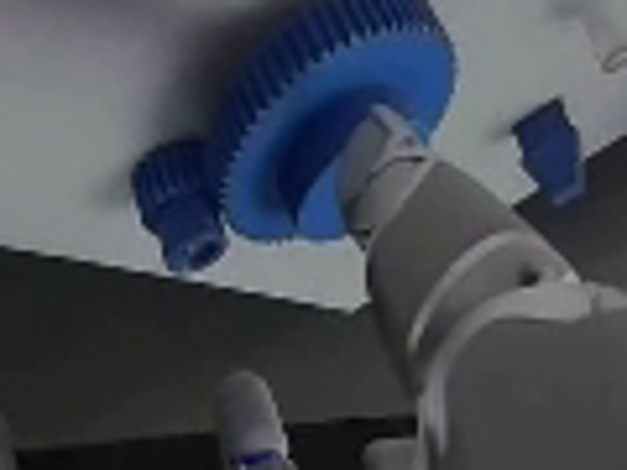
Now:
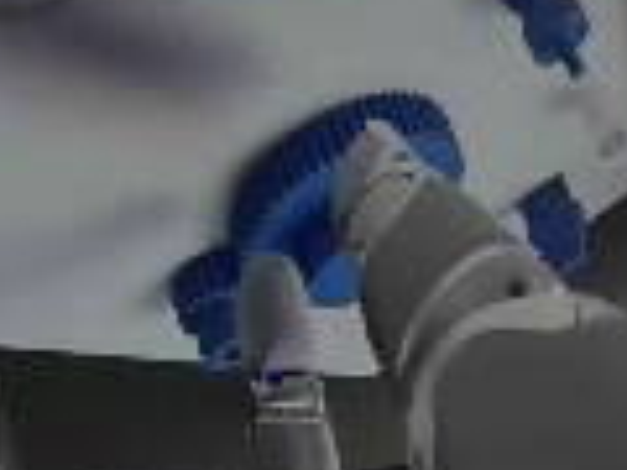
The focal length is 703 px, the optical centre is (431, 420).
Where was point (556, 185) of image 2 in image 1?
[553, 109]
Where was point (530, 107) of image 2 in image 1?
[528, 14]
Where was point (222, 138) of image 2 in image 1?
[186, 6]
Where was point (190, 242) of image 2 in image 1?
[152, 130]
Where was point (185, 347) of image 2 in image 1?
[147, 251]
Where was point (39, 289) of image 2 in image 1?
out of view
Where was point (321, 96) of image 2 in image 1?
out of view
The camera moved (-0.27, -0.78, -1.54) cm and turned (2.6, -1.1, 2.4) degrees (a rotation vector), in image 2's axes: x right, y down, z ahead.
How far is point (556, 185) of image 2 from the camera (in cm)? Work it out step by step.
In image 1: (553, 109)
Lens distortion: too large to triangulate
Estimated depth ≈ 23.4 cm
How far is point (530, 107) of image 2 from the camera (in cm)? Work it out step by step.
In image 1: (528, 14)
Lens distortion: too large to triangulate
Estimated depth ≈ 18.7 cm
